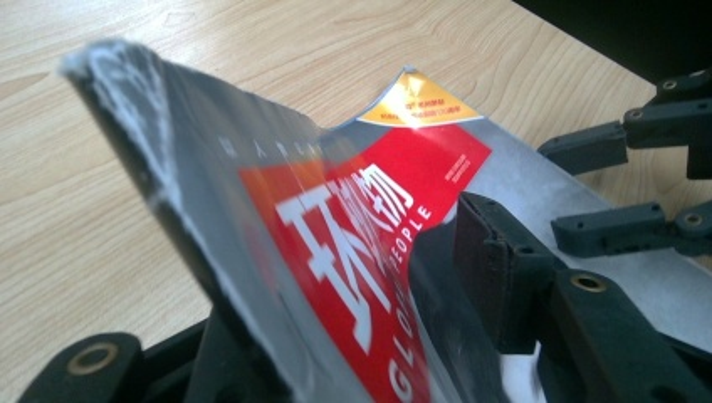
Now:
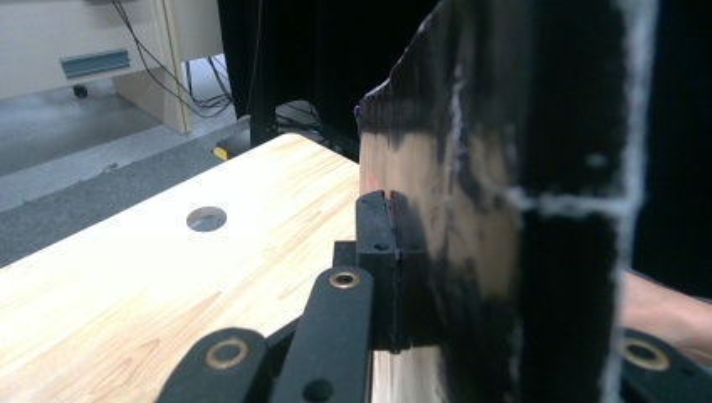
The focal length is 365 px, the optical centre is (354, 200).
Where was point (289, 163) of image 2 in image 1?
out of view
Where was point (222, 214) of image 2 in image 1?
out of view
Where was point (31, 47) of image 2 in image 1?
out of view
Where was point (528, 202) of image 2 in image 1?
moved
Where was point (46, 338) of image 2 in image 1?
out of view
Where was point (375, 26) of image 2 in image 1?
out of view
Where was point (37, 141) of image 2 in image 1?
out of view
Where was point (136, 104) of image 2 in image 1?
out of view
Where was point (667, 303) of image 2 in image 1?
out of view
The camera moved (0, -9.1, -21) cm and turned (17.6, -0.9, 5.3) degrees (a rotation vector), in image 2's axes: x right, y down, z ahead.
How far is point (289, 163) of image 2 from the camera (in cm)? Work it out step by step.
Same point in image 1: out of view, so can't triangulate
Depth by eye ~ 59.0 cm
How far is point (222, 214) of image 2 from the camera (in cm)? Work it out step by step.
Same point in image 1: out of view, so can't triangulate
Depth by eye ~ 48.1 cm
